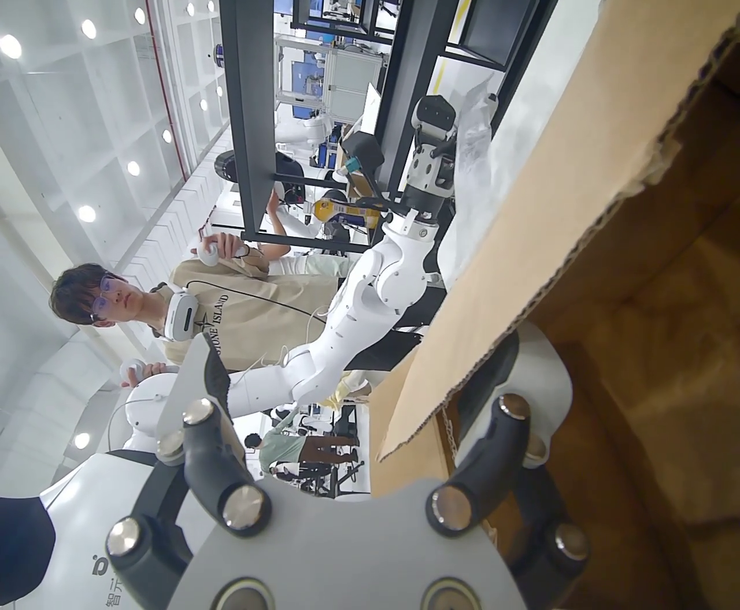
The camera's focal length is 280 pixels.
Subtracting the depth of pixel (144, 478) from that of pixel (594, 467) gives -0.162 meters.
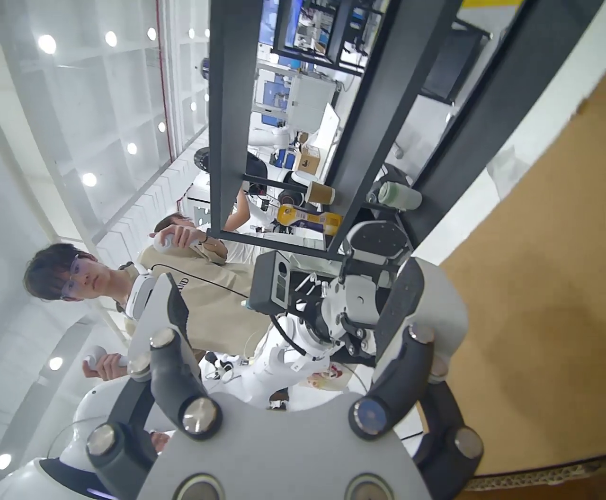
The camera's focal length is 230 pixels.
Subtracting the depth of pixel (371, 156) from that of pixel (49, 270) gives 0.133 meters.
